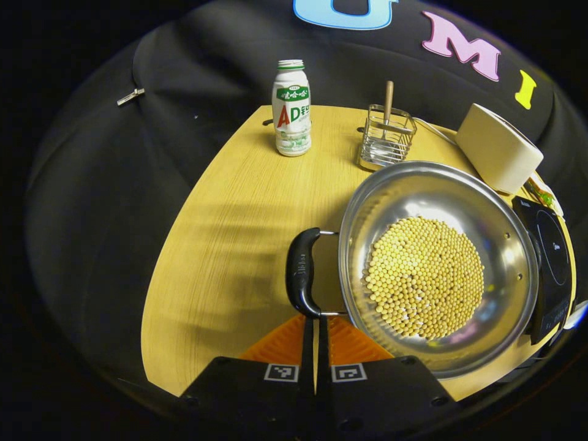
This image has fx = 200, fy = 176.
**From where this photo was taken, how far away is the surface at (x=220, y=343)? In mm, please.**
About 160 mm.

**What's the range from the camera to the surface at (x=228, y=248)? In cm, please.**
About 23.0 cm.

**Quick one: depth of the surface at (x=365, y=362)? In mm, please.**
About 61 mm.

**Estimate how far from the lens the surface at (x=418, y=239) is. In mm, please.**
About 212 mm.

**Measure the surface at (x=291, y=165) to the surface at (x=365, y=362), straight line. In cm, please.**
About 31.6 cm.

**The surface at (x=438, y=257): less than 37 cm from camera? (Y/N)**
Y.

